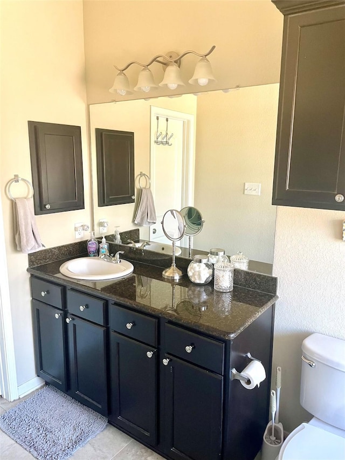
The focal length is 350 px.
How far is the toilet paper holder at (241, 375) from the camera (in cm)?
155.0
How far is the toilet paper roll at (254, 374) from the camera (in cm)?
153.0
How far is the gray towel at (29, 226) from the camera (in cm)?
219.9
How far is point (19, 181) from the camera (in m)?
2.18
